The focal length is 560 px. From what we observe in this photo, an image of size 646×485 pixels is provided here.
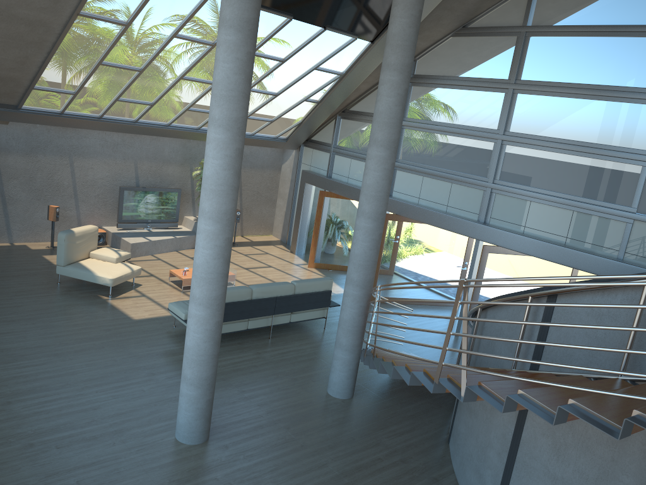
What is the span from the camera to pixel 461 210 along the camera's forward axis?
35.5ft

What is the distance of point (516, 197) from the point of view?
32.7ft

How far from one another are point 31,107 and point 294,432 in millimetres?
8214

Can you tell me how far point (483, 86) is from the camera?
10324 millimetres

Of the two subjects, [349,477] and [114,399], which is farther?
[114,399]

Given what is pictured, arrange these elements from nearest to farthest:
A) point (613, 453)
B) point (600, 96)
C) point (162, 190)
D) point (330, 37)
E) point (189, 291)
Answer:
point (613, 453), point (600, 96), point (330, 37), point (189, 291), point (162, 190)

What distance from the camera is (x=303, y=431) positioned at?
268 inches

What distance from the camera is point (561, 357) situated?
468 centimetres

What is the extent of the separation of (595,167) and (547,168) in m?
0.78

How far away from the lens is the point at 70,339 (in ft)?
27.1

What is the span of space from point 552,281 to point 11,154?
1136 cm

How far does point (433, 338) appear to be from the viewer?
34.7 feet

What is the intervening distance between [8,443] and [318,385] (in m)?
3.90

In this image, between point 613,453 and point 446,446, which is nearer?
point 613,453

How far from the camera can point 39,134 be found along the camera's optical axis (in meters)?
12.1

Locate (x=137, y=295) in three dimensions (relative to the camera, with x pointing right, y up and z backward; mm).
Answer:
(-3450, -990, -10389)

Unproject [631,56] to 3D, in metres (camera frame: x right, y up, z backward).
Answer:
(4.70, 2.83, -8.52)

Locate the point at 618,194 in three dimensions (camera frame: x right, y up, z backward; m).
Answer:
(4.63, 0.75, -8.76)

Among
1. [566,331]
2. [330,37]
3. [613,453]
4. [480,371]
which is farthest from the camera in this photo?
[330,37]

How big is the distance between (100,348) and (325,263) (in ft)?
22.9

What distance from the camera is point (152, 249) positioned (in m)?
13.1

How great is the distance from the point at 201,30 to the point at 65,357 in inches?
216

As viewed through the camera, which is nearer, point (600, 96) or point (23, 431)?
point (23, 431)
